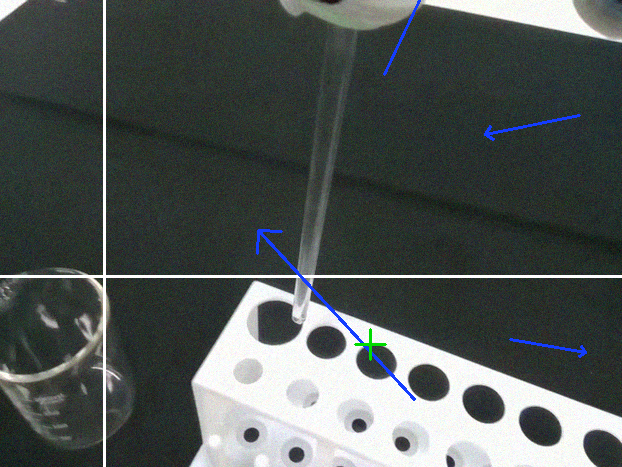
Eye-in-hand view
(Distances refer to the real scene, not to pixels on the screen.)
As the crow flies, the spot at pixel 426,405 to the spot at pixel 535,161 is thirteen inches.
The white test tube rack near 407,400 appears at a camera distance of twelve inches.
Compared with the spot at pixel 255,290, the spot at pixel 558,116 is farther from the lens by ten inches.
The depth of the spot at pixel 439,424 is twelve inches.
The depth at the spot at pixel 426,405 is twelve inches.
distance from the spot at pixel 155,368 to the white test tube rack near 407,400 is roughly seven inches
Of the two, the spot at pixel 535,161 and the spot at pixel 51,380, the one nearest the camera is the spot at pixel 51,380.
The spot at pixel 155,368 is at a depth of sixteen inches.
